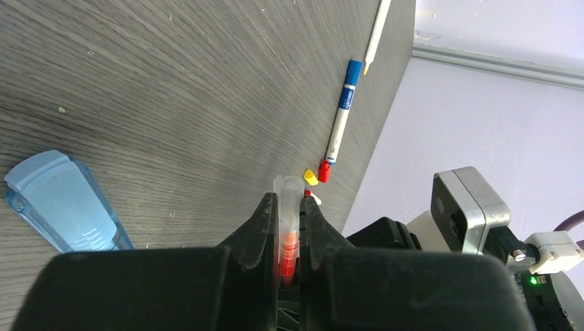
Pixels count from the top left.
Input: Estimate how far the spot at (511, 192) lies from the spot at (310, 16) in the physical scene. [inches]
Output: ~26.4 inches.
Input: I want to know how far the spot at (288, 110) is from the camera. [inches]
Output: ~11.0 inches.
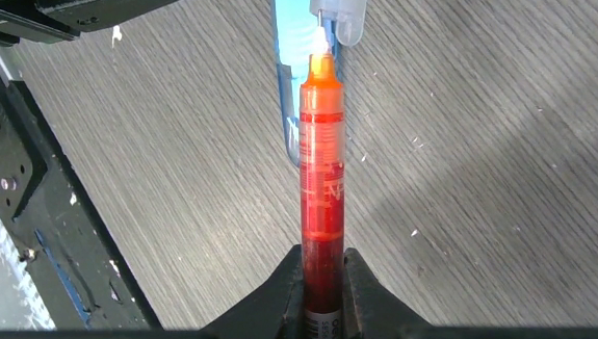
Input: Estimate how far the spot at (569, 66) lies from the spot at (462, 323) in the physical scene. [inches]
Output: ~3.7 inches.
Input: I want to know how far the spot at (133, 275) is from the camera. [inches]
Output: ~11.0 inches.
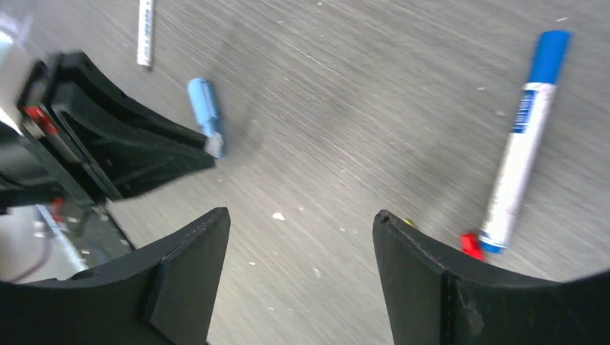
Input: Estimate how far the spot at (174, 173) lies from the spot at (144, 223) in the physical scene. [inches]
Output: ~7.7 inches.
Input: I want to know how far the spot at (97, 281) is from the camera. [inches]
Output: ~2.6 inches.
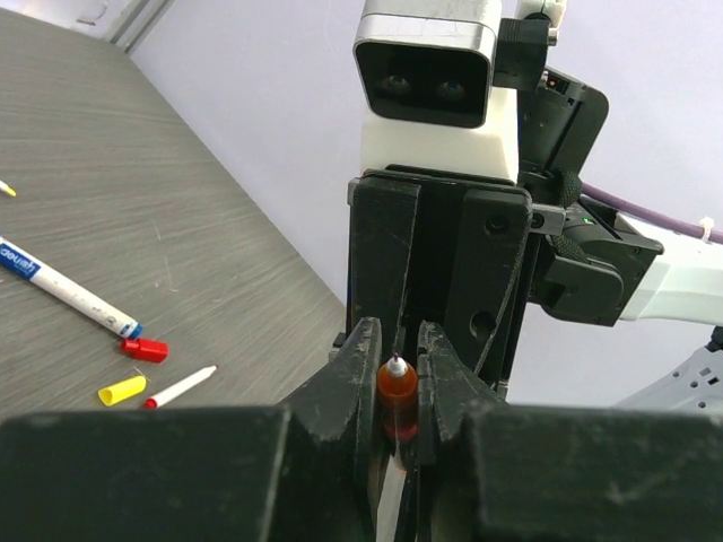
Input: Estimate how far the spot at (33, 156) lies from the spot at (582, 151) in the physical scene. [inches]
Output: ~18.0 inches.
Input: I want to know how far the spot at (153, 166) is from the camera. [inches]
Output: ~23.4 inches.
